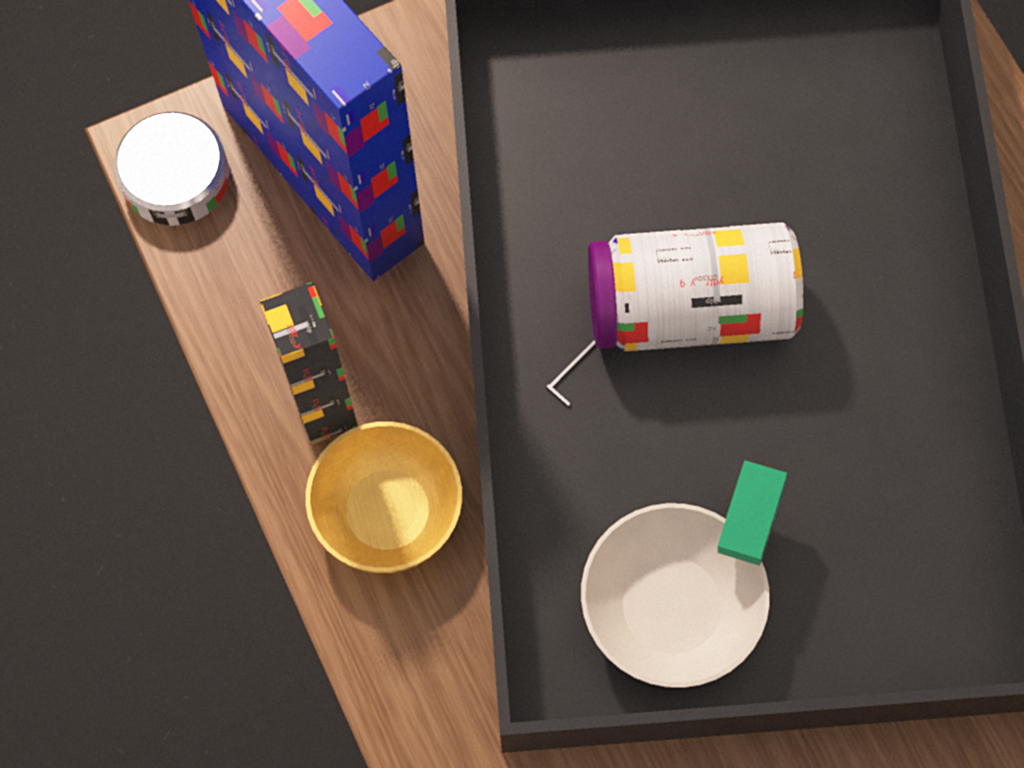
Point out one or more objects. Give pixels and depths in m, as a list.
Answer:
- bowl (672, 597): 1.427 m

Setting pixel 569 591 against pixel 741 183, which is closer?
pixel 569 591

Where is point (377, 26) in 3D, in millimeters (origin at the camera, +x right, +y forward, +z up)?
(-108, 1595, 288)

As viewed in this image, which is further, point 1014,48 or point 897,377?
point 1014,48

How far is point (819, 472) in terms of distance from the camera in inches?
57.54

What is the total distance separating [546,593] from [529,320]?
0.698 feet

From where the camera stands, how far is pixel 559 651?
1419 mm

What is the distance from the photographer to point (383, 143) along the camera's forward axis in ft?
4.386

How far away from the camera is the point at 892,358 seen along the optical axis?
1.491 m

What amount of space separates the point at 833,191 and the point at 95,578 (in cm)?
110.9

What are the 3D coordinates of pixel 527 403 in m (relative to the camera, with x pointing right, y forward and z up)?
(0.012, 1.482, -0.015)

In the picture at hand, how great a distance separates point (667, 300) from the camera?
4.670 ft

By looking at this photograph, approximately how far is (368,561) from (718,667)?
26.2 centimetres

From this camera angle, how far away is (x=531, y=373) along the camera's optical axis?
1.490 meters

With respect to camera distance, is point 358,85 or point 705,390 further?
point 705,390

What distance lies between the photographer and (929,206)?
5.028 feet

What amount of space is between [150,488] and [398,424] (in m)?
0.950

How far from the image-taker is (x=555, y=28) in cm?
158.9
